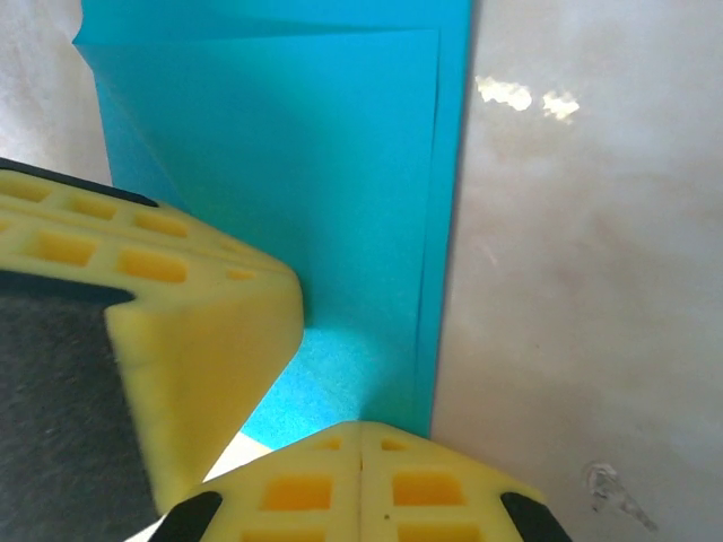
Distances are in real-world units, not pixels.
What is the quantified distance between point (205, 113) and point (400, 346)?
0.06 meters

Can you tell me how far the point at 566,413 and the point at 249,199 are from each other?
6.9cm

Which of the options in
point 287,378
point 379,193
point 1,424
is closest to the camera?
point 1,424

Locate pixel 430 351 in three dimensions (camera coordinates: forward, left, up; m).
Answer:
(0.077, -0.012, -0.013)

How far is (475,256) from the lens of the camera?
68 mm

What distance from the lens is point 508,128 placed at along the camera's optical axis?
2.36 inches

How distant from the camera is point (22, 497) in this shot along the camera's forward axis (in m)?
0.05

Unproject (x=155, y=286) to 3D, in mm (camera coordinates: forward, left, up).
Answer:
(64, 30, -2)

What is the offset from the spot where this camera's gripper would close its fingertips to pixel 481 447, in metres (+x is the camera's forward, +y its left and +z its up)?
(-0.016, -0.020, 0.005)

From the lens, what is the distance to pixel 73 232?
6.8cm

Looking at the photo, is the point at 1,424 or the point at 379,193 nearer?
the point at 1,424

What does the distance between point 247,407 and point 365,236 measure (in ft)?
0.12

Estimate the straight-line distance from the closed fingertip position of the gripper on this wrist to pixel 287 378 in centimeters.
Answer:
2.3

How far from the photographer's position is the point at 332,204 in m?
0.08

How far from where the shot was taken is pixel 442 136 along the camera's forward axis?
65mm

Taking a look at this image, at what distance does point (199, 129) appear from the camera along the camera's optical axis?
0.301ft

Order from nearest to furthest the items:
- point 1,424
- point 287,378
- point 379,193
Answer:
point 1,424 < point 379,193 < point 287,378

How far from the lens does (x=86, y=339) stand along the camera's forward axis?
53mm

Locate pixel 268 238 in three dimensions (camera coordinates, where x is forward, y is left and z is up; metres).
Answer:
(0.090, 0.019, 0.008)

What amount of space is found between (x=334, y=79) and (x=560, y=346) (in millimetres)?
54

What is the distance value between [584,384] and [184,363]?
5.8 centimetres

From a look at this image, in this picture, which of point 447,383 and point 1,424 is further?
point 447,383

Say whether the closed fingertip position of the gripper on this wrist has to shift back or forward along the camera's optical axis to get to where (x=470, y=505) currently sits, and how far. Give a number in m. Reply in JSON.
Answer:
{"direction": "back", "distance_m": 0.033}

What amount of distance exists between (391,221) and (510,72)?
28mm

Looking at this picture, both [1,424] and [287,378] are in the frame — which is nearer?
[1,424]

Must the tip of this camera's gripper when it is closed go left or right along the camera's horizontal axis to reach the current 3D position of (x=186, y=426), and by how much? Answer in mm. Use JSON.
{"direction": "left", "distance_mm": 26}

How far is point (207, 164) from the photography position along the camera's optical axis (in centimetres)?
9.4
